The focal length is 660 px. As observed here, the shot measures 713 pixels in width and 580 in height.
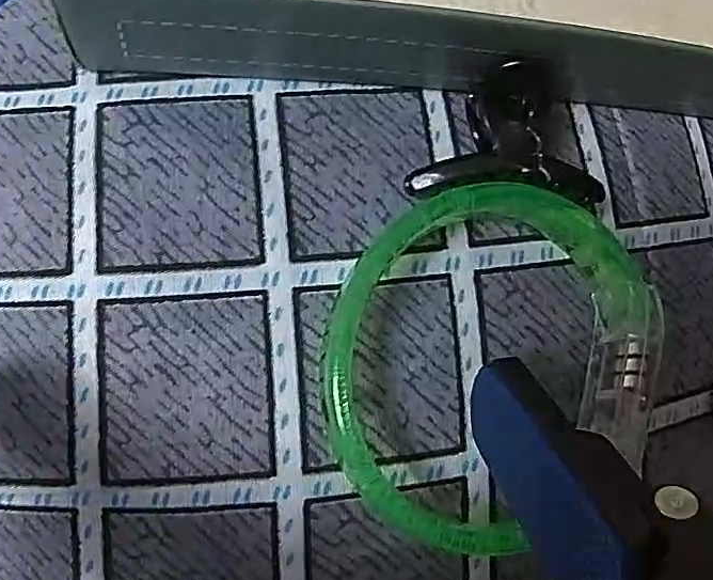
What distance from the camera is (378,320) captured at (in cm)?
13.7

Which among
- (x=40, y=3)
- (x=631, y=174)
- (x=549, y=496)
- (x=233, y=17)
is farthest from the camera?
(x=631, y=174)

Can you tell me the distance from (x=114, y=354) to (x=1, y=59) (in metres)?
0.073

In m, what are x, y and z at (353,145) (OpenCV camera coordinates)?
(0.000, -0.031, 0.141)

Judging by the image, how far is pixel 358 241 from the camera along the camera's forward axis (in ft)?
0.454

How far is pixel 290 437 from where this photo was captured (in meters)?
0.129

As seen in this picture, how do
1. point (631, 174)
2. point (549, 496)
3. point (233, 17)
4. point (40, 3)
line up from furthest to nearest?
point (631, 174) → point (40, 3) → point (233, 17) → point (549, 496)

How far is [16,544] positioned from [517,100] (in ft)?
0.450

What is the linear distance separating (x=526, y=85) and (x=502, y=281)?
4.2 cm

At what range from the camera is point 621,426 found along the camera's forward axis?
14.2 cm

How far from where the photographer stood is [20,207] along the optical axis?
0.124 m

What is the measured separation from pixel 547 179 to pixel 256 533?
0.303 ft

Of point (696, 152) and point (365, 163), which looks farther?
point (696, 152)

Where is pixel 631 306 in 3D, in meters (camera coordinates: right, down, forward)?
(0.062, 0.006, 0.140)

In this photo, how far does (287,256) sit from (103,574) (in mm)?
76

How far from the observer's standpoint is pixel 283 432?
0.129 meters

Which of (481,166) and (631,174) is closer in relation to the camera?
(481,166)

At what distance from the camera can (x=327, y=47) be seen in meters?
0.125

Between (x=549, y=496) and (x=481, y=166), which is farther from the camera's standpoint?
(x=481, y=166)

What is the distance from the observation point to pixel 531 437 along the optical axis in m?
0.099

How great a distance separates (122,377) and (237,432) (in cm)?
2.5

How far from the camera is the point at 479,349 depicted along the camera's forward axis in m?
0.140

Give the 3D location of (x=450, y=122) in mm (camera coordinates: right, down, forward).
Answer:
(23, -37, 147)
